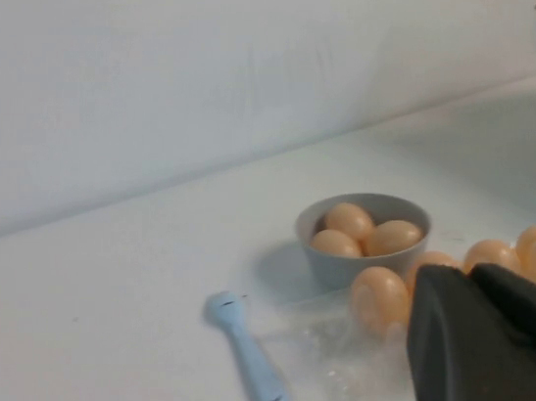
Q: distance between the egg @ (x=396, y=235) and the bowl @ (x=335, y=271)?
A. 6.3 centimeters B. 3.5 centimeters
A. 6.3 centimeters
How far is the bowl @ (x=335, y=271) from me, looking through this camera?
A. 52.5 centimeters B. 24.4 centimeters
A. 52.5 centimeters
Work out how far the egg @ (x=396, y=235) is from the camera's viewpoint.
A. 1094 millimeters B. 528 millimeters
B. 528 millimeters
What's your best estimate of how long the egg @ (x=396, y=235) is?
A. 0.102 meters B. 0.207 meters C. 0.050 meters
C. 0.050 meters
